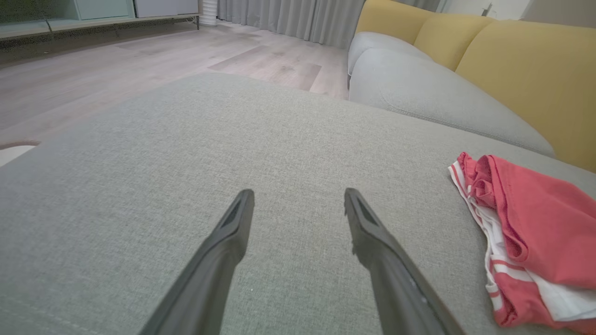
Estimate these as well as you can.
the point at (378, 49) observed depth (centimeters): 135.5
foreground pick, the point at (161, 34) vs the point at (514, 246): point at (514, 246)
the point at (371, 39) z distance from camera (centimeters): 181.1
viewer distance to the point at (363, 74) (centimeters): 105.2
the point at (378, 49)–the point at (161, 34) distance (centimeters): 199.5
